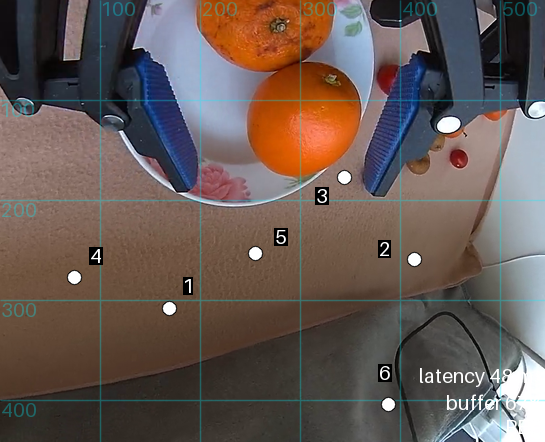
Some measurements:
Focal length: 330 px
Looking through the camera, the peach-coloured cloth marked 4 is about 18.8cm away.
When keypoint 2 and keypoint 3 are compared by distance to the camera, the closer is keypoint 3.
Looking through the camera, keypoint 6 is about 24.2cm away.
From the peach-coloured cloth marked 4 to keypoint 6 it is 27.4cm.
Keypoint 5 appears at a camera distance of 26.8cm.
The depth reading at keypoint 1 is 23.8cm.
